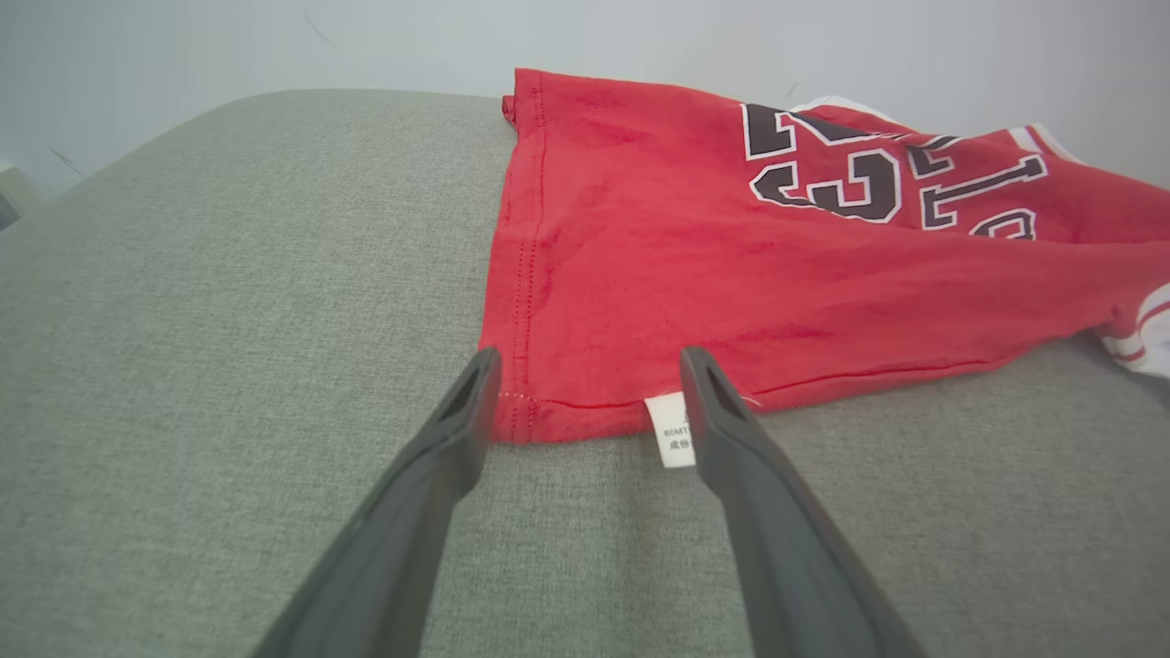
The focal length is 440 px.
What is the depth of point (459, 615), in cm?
12.2
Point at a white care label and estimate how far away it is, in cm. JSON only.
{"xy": [673, 429], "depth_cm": 13.9}
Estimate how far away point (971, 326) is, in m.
0.182
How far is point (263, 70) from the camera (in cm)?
52.9
